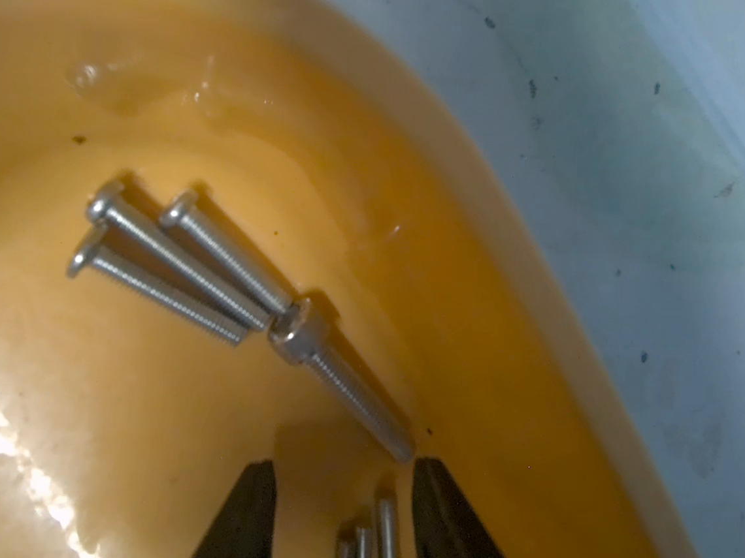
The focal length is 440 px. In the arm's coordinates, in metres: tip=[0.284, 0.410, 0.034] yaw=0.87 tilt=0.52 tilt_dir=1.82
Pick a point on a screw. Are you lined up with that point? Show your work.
Screw: pixel (110, 209)
Spot straight below the gripper: (317, 444)
Gap right in the picture ≈ -0.045 m
Gap up in the picture ≈ 0.054 m
Picture right, in the arm's axes = (cos(yaw), sin(yaw)) = (cos(0.87), sin(0.87)) = (0.645, 0.764)
Picture up, in the arm's axes = (-sin(yaw), cos(yaw)) = (-0.764, 0.645)
Move = gap right · picture right + gap up · picture up = -0.045 · (0.645, 0.764) + 0.054 · (-0.764, 0.645) = (-0.070, 0.000) m
Target = tip + move = (0.284, 0.410) + (-0.070, 0.000) = (0.214, 0.410) m
Distance to move = √((-0.070)² + 0.000²) = 0.070 m
Lined up (within 0.02 m)? 0.070 ≥ 0.02, so no
